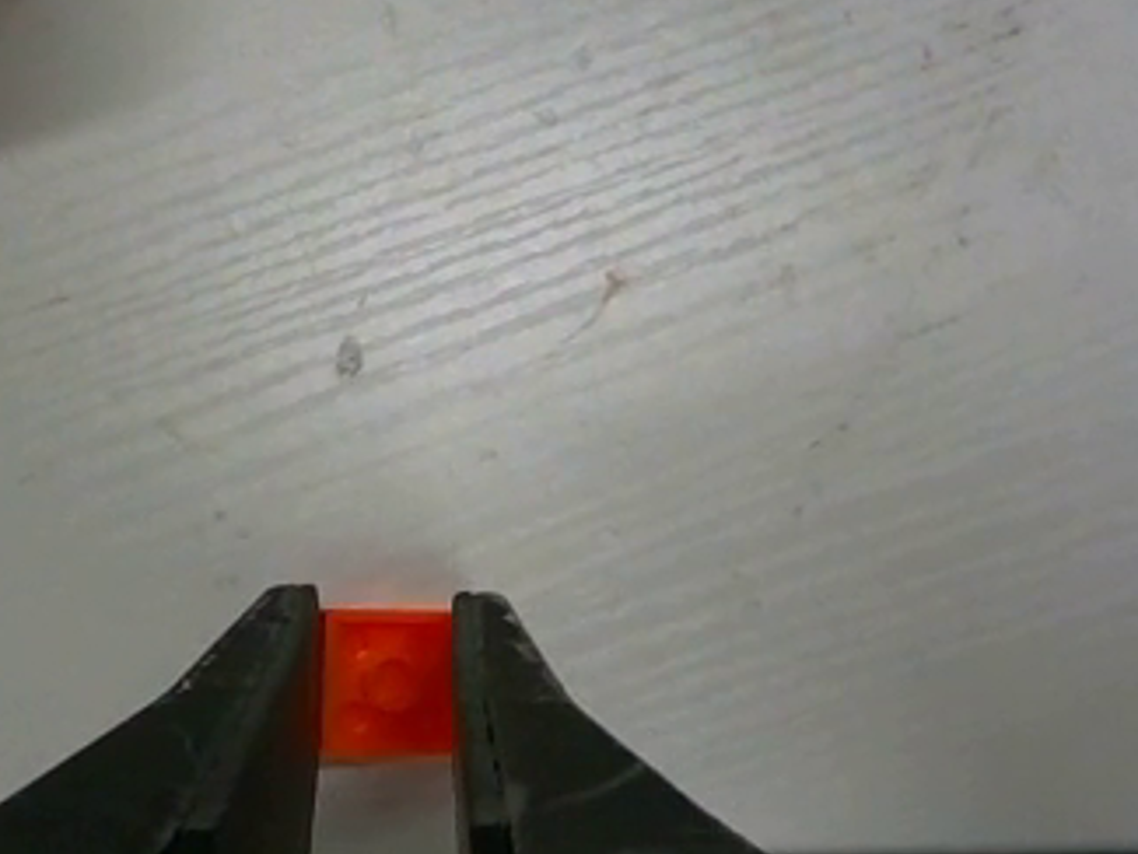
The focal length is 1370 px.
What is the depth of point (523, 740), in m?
0.100
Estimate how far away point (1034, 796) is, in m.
0.162
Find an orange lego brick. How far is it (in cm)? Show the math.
Position in the image: (376, 691)
Edges: (386, 607), (386, 757)
Apparent size = 757 - 607 = 150 px
Actual size ≈ 1.6 cm
Distance from the camera = focal length × actual size / apparent size = 1370 × 1.6 / 150 = 14.6 cm
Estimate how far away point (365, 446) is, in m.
0.158
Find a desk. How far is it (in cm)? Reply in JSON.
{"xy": [908, 141], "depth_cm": 16.8}
